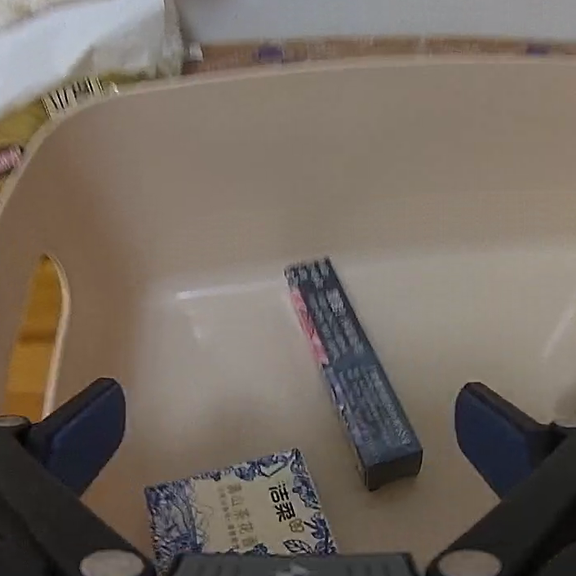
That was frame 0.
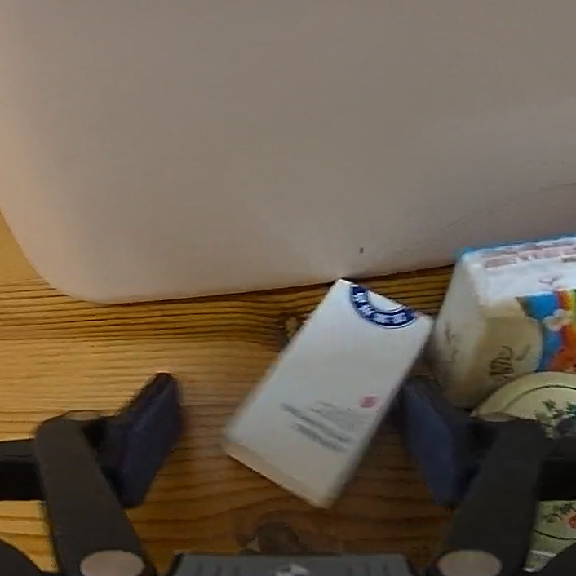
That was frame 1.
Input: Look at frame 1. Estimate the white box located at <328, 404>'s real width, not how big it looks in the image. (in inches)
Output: 1.2 inches
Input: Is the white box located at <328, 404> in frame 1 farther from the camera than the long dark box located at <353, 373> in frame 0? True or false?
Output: false
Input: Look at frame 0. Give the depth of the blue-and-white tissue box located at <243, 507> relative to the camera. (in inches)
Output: 8.0 inches
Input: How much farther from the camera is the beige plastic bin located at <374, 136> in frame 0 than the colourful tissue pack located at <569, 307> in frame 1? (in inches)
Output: 5.1 inches
